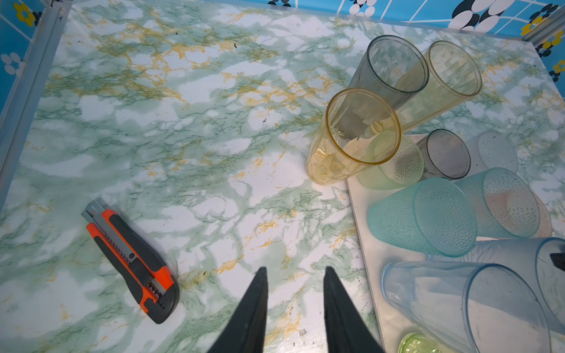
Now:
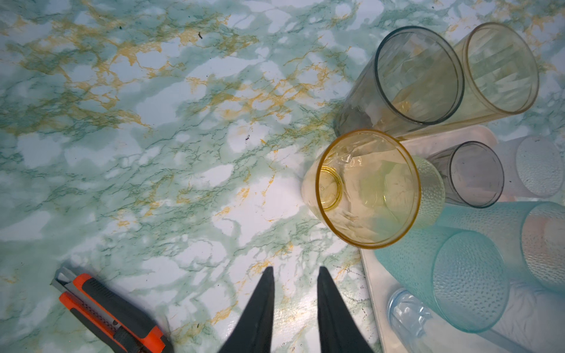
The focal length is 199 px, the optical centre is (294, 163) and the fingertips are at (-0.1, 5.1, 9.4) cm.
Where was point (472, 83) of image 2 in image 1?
[434, 72]
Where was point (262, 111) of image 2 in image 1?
[278, 102]
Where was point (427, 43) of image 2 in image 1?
[403, 48]
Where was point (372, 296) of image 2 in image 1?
[367, 266]
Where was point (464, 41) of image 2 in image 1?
[428, 49]
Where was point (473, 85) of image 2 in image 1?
[435, 74]
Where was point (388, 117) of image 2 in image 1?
[377, 89]
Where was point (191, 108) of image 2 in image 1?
[222, 94]
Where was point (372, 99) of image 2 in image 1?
[366, 78]
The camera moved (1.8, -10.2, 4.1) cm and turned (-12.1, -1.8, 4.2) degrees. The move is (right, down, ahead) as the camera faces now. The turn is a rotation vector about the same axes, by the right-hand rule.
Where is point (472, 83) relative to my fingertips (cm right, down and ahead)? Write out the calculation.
In image 1: (434, 72)
Lens distortion: small
Without the rotation = (434, 72) rotated by (12.1, 1.8, -4.2) degrees = (455, -1)
Shift in y = -1 - 83 = -84 px
Pixels from centre = -1 - 163 = -164 px
Depth = (focal length × move down - pixels from centre × move ahead) / shift = (199 × (-10.2) - (-164) × 4.1) / (-84) = (-2029.8 - (-672.4)) / (-84) = -1357.4 / (-84) = 16.2 cm
Right of the camera ≈ 14.5 cm
Down from the camera ≈ -6.1 cm
Offset = (right, down, depth) - fingertips = (14.5, -6.1, 16.2) - (-0.1, 5.1, 9.4) = (14.6, -11.2, 6.8) cm
Between the fingers? no
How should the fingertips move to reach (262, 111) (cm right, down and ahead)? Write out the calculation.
In image 1: (278, 102)
Lens distortion: small
Without the rotation = (278, 102) rotated by (12.1, 1.8, -4.2) degrees = (277, 54)
Shift in y = 54 - 111 = -57 px
Pixels from centre = 54 - 163 = -109 px
Depth = (focal length × move down - pixels from centre × move ahead) / shift = (199 × (-10.2) - (-109) × 4.1) / (-57) = (-2029.8 - (-446.9)) / (-57) = -1582.9 / (-57) = 27.8 cm
Right of the camera ≈ -4.5 cm
Down from the camera ≈ -6.8 cm
Offset = (right, down, depth) - fingertips = (-4.5, -6.8, 27.8) - (-0.1, 5.1, 9.4) = (-4.4, -11.9, 18.4) cm
Between the fingers? no
